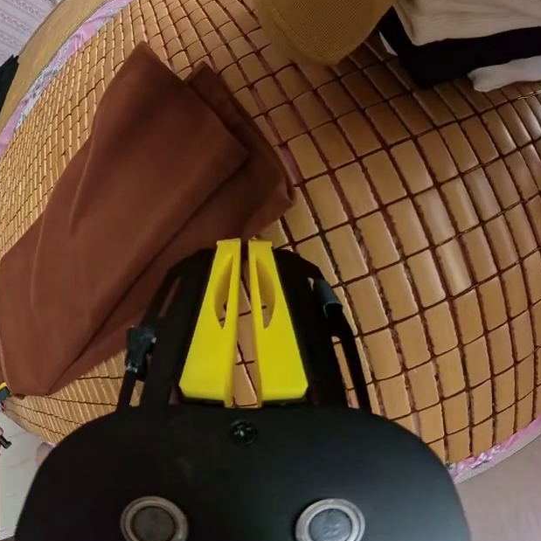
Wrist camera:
From the camera, how far is pixel (231, 141)?
A: 22 centimetres B: 11 centimetres
Answer: A
Can you tell how far pixel (443, 201) is from the camera?
A: 11 centimetres B: 19 centimetres C: 7 centimetres D: 30 centimetres
Answer: B
quick q: pixel (187, 157) farther from cam than pixel (432, 235)?
A: No B: Yes
Answer: B
Can you measure pixel (231, 141) to pixel (86, 53)?
A: 13 centimetres B: 27 centimetres C: 116 centimetres D: 56 centimetres
Answer: D
